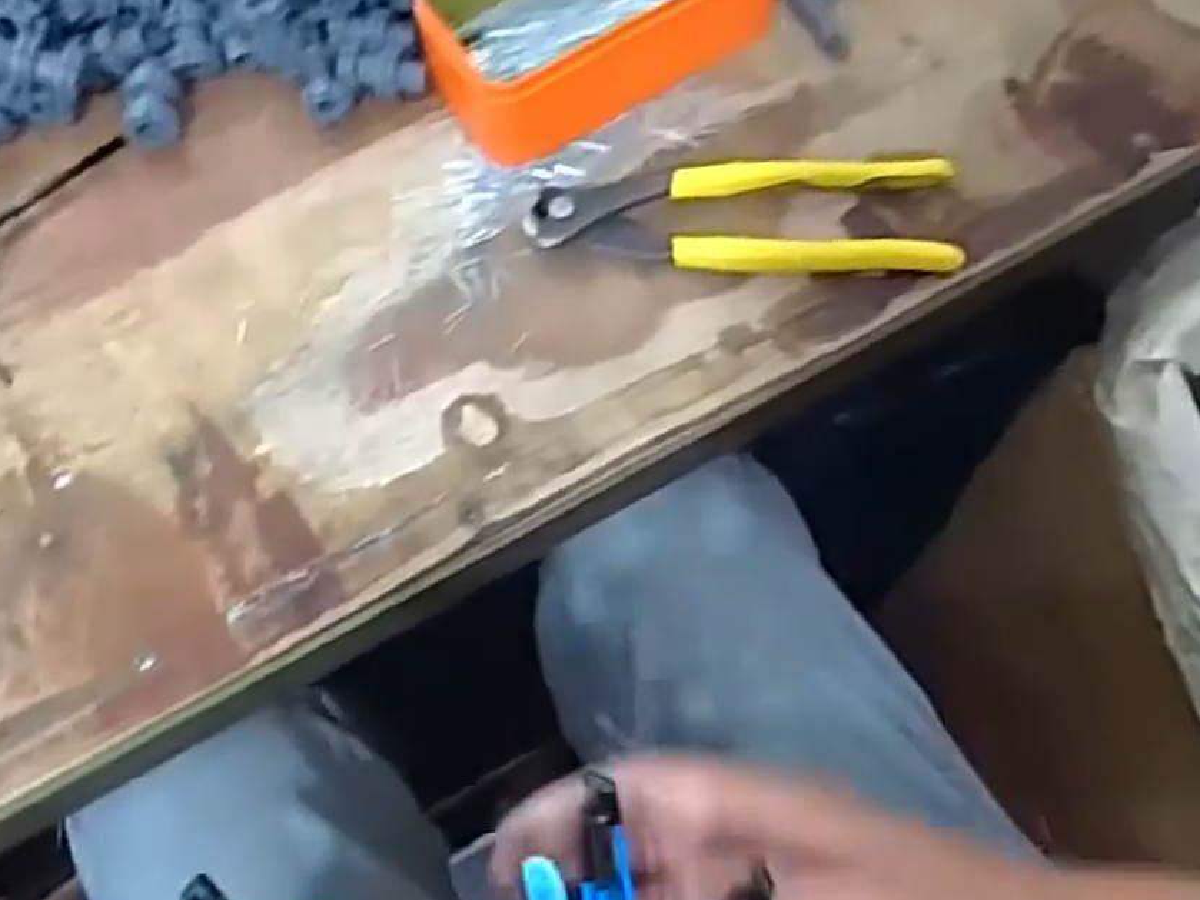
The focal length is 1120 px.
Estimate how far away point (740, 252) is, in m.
0.436
